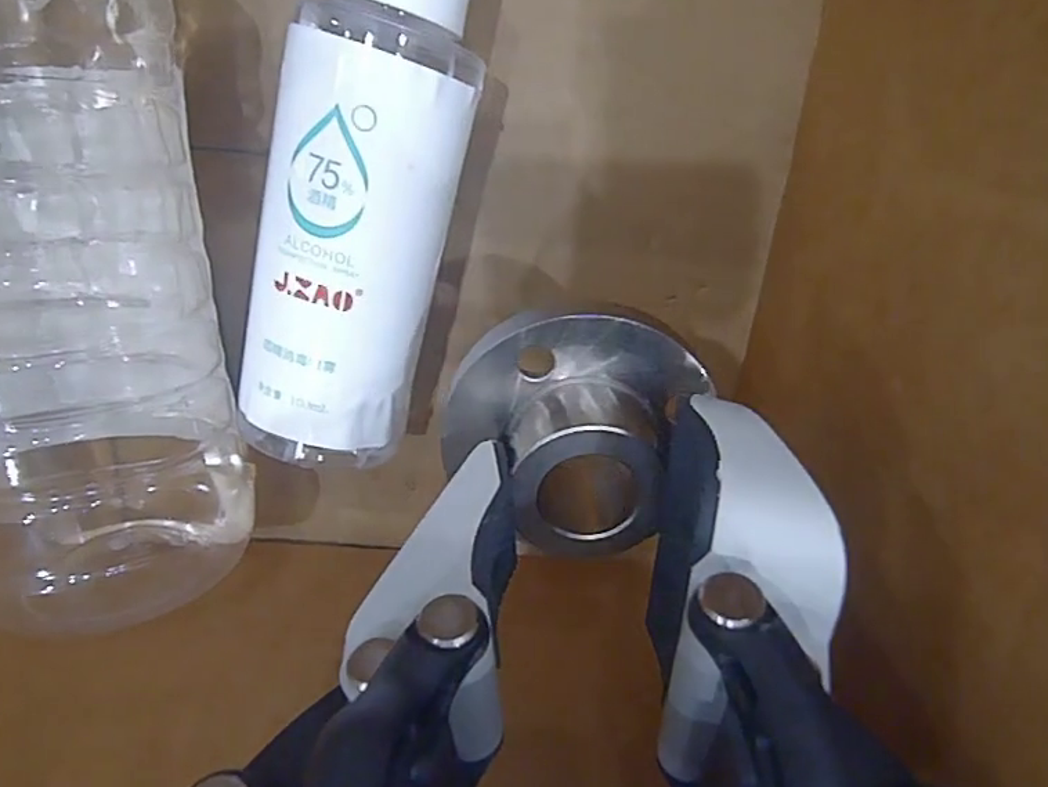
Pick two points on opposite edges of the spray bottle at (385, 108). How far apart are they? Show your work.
Physical size ≈ 3.7 cm
Opposite edges: (278, 87), (472, 125)
Size in pixels = √((472 - 278)² + (125 - 87)²) = 198 px
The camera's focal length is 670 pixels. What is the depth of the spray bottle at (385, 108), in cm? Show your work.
Distance from the camera = focal length · physical size / size in pixels = 670 · 3.7 / 198 = 12.5 cm
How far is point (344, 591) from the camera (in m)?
0.193
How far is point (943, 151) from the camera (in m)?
0.103
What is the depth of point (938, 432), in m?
0.101
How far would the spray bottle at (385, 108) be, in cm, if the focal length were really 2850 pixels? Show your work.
Distance from the camera = focal length · physical size / size in pixels = 2850 · 3.7 / 198 = 53.3 cm
